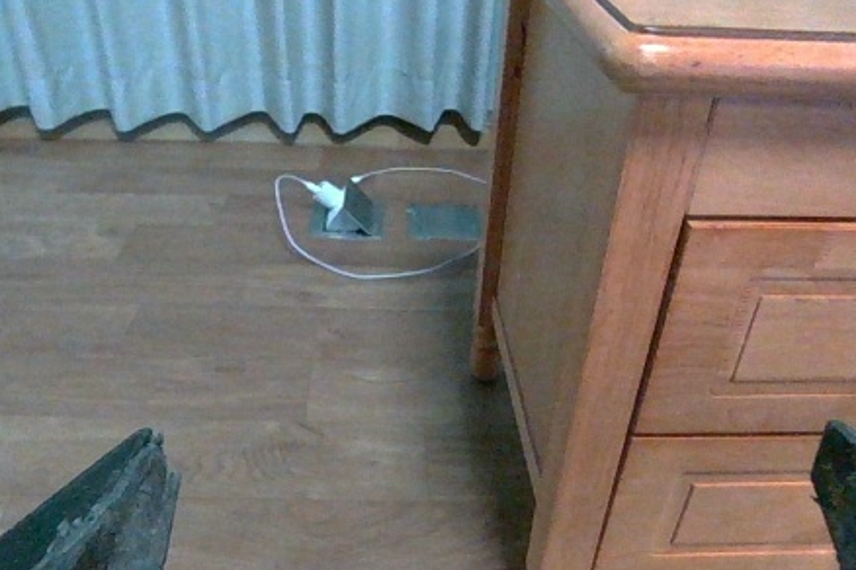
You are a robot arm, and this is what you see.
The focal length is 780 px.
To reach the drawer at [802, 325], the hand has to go right.
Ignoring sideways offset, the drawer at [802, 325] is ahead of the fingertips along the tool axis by 29.5 cm.
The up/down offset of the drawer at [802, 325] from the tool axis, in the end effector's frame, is 16.2 cm down.
